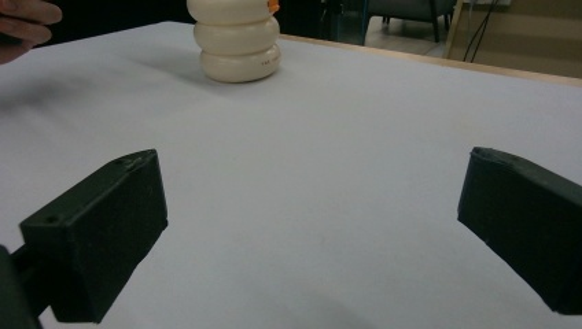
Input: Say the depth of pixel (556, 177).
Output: roughly 70 millimetres
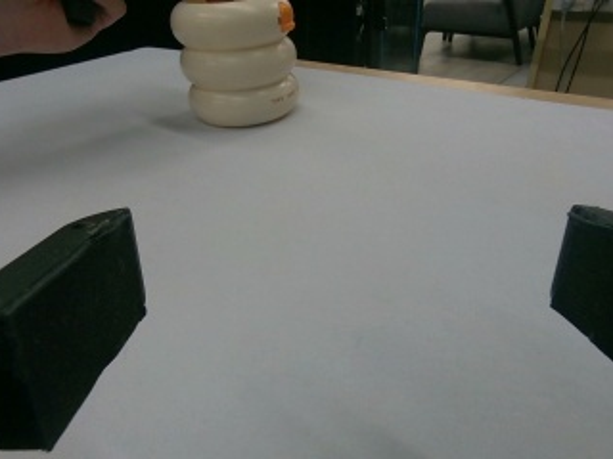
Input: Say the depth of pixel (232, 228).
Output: roughly 243 millimetres
